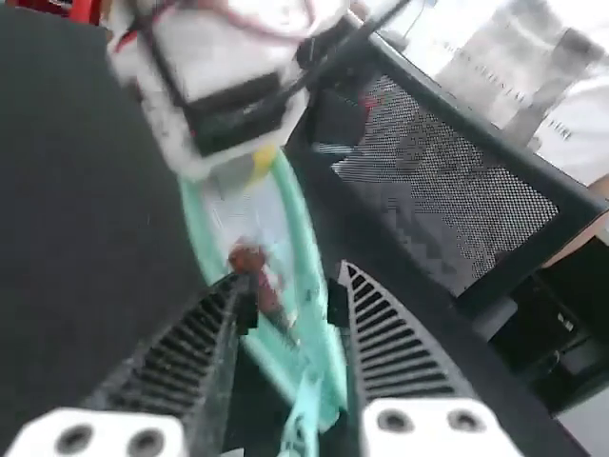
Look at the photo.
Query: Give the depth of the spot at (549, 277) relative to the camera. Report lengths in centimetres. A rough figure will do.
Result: 179
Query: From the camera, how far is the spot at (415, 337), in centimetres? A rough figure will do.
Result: 10
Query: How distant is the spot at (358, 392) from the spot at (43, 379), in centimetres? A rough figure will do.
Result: 22
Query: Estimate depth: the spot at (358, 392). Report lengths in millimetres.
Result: 86
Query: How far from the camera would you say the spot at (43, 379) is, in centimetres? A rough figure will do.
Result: 24
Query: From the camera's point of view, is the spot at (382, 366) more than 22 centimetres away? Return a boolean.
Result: False
